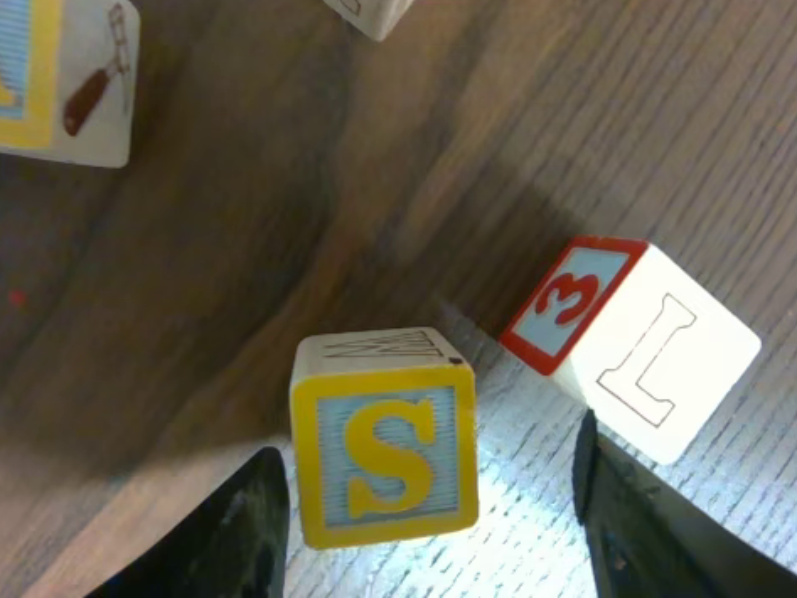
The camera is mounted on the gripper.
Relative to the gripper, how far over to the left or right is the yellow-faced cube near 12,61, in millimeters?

Left: 55 millimeters

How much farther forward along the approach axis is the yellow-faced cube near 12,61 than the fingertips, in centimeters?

~0.7 centimeters

